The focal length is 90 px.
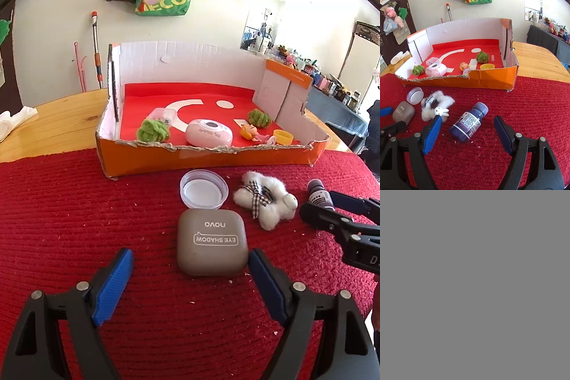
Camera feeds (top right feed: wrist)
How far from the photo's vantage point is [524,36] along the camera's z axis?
0.773 meters

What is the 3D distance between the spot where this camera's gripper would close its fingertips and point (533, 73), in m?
0.190

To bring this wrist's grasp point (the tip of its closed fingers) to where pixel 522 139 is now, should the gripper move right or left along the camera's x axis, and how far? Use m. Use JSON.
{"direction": "right", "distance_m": 0.055}

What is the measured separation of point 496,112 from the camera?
14.3 cm

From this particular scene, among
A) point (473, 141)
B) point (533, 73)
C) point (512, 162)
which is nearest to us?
point (512, 162)

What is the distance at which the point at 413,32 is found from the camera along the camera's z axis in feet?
2.069

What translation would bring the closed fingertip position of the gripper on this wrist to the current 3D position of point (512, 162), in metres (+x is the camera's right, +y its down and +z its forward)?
(0.039, 0.010, -0.080)

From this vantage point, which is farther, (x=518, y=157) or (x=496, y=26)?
(x=496, y=26)

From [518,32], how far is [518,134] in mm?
1137

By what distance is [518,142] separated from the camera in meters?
0.065

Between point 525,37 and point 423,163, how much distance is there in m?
1.233

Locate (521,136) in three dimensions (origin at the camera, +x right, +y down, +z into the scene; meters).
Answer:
(0.045, 0.039, 0.071)

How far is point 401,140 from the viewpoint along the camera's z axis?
0.184ft

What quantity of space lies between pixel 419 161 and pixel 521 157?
7.4 centimetres

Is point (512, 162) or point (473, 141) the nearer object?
point (512, 162)

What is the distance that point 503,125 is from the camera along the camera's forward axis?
0.092m

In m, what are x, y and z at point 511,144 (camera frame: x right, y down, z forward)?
(0.033, 0.042, 0.065)

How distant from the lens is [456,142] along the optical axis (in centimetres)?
12.0

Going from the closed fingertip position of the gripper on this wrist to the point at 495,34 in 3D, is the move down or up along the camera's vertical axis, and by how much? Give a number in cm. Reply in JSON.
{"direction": "up", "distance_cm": 24.3}

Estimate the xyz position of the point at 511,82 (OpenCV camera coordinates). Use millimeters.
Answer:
(63, -22, 142)

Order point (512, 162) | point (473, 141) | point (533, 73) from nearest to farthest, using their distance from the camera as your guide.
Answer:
point (512, 162) → point (473, 141) → point (533, 73)

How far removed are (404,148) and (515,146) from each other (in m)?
0.101

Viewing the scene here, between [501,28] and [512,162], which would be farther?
[501,28]

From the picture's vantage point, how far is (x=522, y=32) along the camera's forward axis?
744 millimetres

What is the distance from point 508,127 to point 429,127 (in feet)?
0.274

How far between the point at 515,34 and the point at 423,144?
3.886 feet

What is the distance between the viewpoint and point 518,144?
6.3 cm
